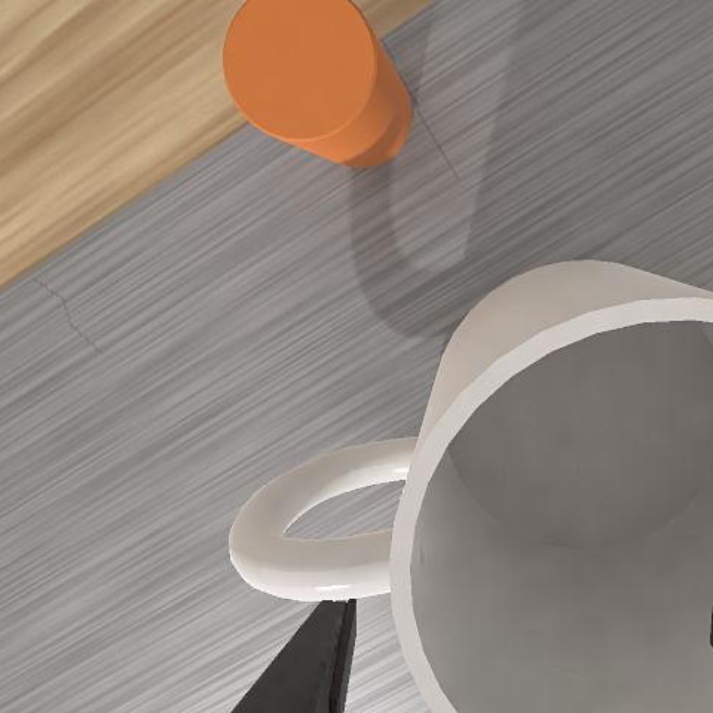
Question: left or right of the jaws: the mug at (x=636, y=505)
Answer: right

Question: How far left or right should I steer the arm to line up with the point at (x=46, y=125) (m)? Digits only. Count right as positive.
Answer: -0.113

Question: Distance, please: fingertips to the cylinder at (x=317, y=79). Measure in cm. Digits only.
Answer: 9.3

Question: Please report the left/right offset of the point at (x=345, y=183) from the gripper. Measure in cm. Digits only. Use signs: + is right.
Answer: -3.5

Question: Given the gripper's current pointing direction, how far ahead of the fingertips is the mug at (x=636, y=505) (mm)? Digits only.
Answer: 102

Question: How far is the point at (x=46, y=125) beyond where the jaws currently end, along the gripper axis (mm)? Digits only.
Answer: 116

